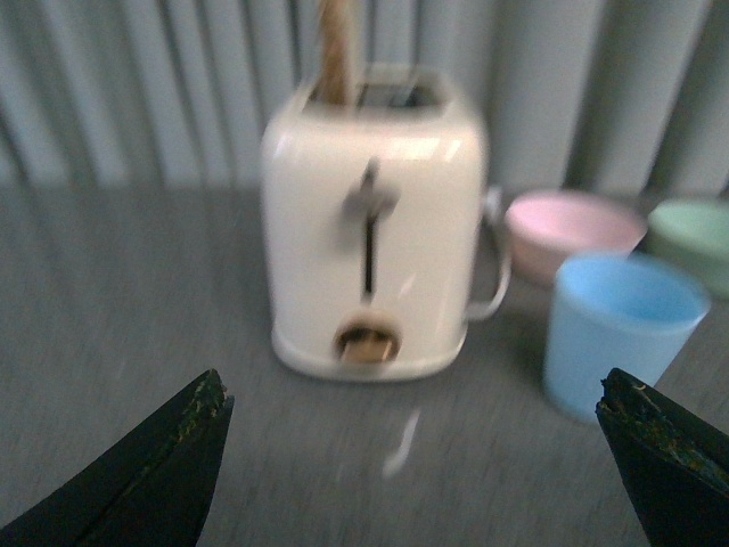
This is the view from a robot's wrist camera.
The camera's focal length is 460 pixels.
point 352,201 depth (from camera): 22.3 cm
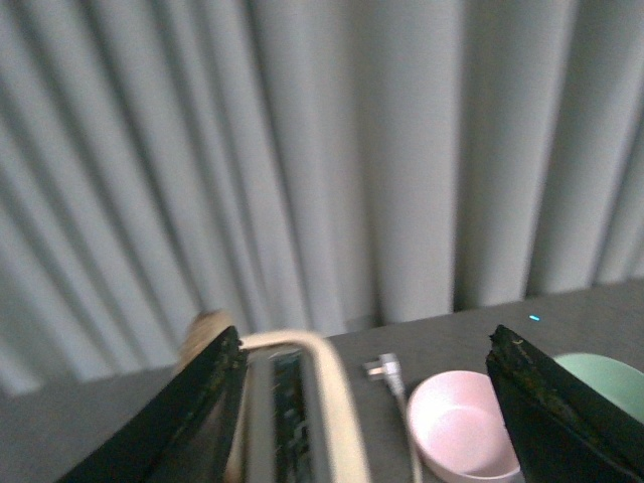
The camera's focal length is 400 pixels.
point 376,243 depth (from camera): 54.3 cm
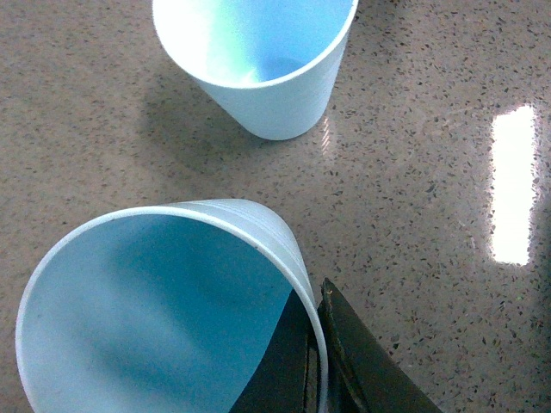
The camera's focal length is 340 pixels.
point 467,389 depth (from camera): 17.0 cm
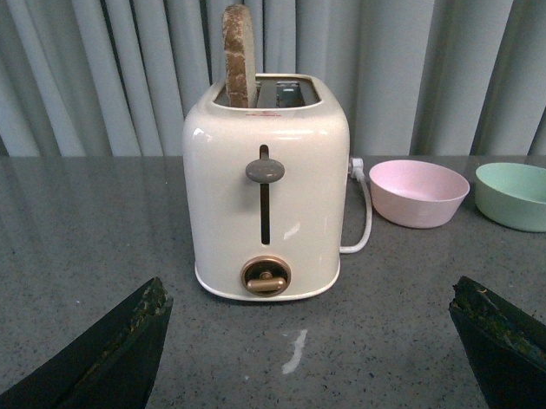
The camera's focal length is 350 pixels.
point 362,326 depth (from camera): 28.2 cm
